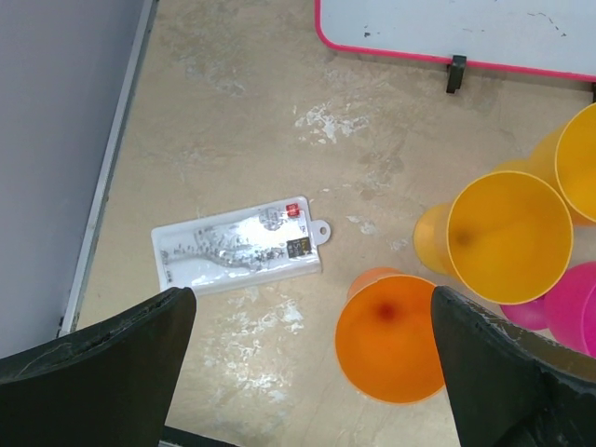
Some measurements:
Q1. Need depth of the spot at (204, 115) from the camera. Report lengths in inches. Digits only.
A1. 17.8

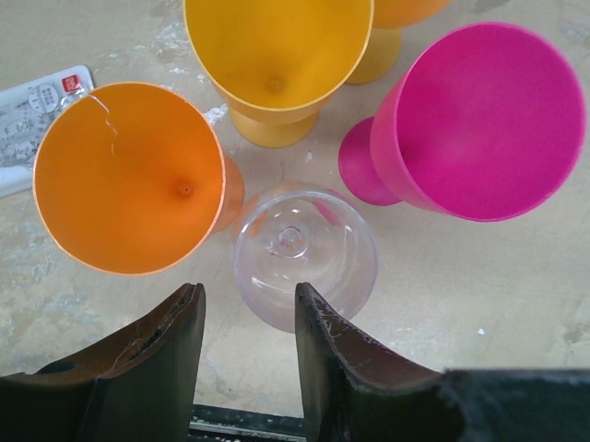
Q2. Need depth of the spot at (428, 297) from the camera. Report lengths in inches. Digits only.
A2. 13.6

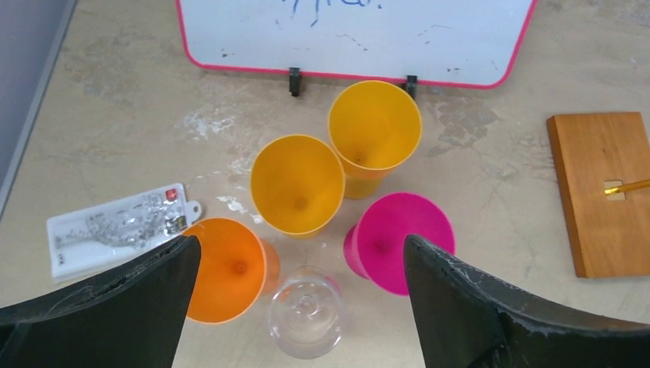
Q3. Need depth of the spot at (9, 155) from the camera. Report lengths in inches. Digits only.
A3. 19.2

